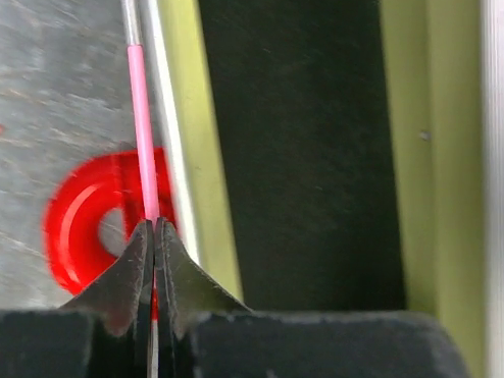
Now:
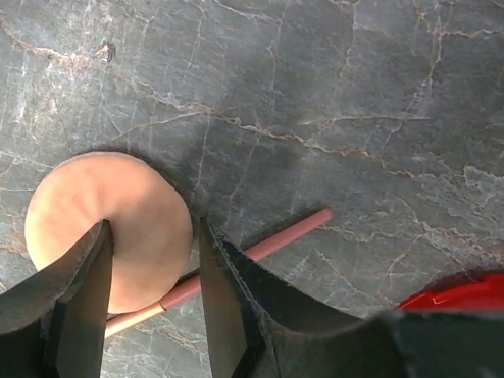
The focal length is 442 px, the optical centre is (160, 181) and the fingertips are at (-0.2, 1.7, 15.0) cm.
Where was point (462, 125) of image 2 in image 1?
[61, 72]
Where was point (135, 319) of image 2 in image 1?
out of view
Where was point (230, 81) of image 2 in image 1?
out of view
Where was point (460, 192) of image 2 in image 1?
[71, 109]
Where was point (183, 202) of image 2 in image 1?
out of view
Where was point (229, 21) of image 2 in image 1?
out of view
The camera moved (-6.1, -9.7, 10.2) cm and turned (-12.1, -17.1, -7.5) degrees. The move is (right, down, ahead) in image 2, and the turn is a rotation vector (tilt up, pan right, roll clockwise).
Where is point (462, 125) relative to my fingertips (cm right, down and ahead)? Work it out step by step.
In image 1: (61, 72)
Lens distortion: small
Corrected for the turn = (61, 72) rotated by (12.1, 17.1, 7.5) degrees = (215, -36)
Disparity in x = 215 − 462 = -247 px
Pixels from centre = 215 − 160 = 55 px
Depth = (focal length × move right − pixels from centre × move ahead) ÷ disparity = (442 × (-6.1) − 55 × 10.2) ÷ (-247) = (-2696.2 − 561) ÷ (-247) = -3257.2 ÷ (-247) = 13.2 cm
Right of the camera = (x − centre x) × depth ÷ focal length = (462 − 160) × 13.2 ÷ 442 = 9.0 cm
Down from the camera = (y − centre y) × depth ÷ focal length = (125 − 181) × 13.2 ÷ 442 = -1.7 cm
From the fingertips = (right, down, depth) − fingertips = (9.0, -1.7, 13.2) − (-0.2, 1.7, 15.0) = (9.2, -3.4, -1.8) cm
Between the fingers? no
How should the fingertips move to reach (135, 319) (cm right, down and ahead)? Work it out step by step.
In image 1: out of view, so can't triangulate
Depth by eye ≈ 16.3 cm
Right of the camera = (x − centre x) × depth ÷ focal length = (135 − 160) × 16.3 ÷ 442 = -0.9 cm
Down from the camera = (y − centre y) × depth ÷ focal length = (319 − 181) × 16.3 ÷ 442 = 5.1 cm
From the fingertips = (right, down, depth) − fingertips = (-0.9, 5.1, 16.3) − (-0.2, 1.7, 15.0) = (-0.7, 3.4, 1.3) cm
Between the fingers? no
